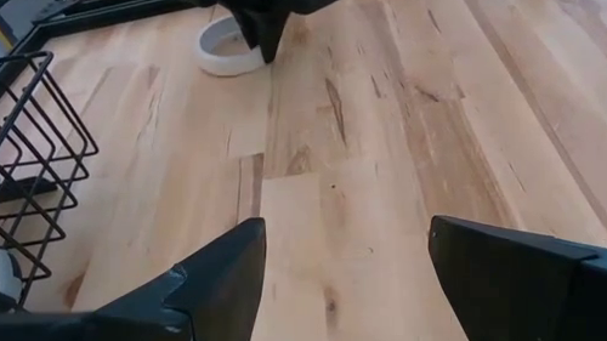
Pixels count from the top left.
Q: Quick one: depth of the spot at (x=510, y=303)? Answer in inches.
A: The camera is 3.0 inches from the spot at (x=510, y=303).
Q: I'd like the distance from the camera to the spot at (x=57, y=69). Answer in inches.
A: About 21.0 inches.
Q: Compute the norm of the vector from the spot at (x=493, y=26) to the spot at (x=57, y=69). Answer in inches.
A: Roughly 21.4 inches.
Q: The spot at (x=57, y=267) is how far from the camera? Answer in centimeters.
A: About 30.7 centimeters from the camera.
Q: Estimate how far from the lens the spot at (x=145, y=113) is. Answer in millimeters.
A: Roughly 421 millimeters from the viewpoint.
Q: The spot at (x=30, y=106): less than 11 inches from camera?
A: No.
